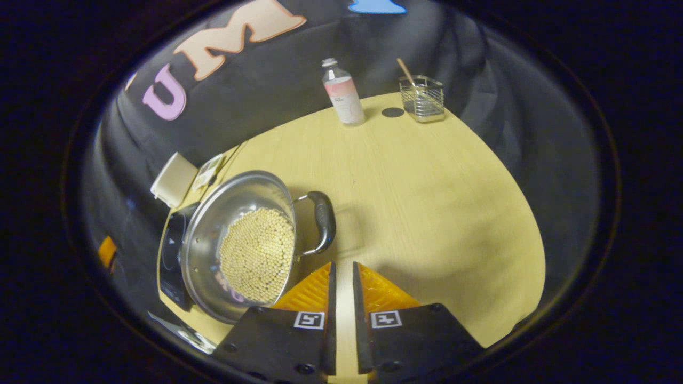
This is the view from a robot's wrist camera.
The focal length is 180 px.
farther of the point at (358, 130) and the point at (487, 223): the point at (358, 130)
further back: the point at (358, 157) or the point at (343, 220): the point at (358, 157)
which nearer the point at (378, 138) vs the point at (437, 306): the point at (437, 306)
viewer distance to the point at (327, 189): 28.0 cm
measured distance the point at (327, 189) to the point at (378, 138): 15.4 cm
